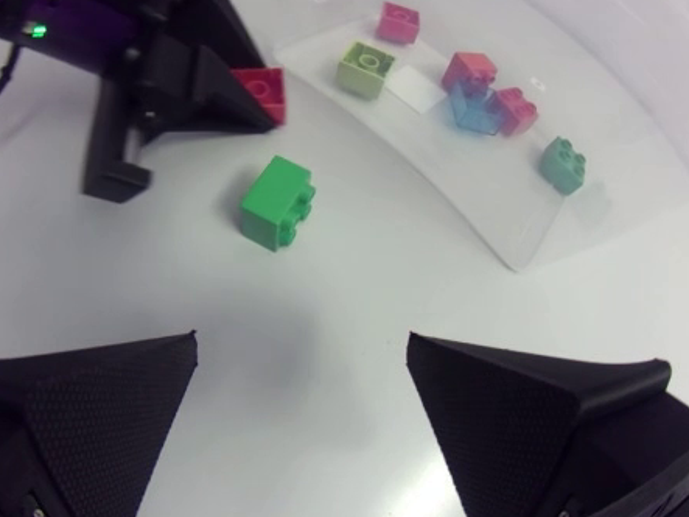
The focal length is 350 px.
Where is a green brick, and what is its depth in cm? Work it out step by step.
Position in the image: (277, 204)
Opposite edges: (251, 188), (303, 219)
Apparent size = sqrt((303 - 251)^2 + (219 - 188)^2) = 61 px
Physical size: about 2.8 cm
Depth = focal length * physical size / apparent size = 350 * 2.8 / 61 = 16.1 cm
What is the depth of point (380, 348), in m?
0.162
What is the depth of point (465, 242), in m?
0.189
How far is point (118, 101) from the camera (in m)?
0.121
